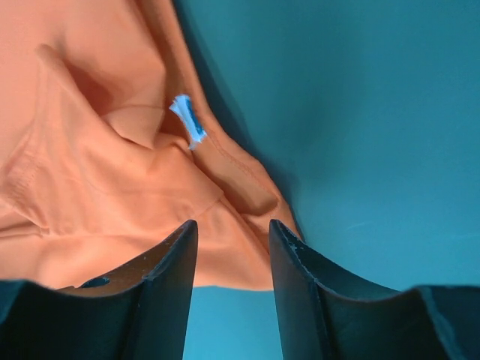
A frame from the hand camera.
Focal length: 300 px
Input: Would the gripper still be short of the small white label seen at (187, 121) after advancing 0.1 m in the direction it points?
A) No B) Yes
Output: A
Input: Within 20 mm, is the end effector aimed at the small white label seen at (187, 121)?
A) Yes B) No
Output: B
